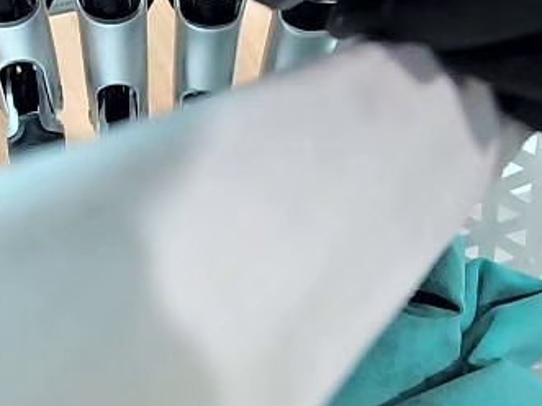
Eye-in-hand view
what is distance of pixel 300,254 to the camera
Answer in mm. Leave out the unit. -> 59
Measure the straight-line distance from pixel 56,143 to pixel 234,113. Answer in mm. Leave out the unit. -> 87
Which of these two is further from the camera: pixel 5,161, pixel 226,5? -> pixel 5,161
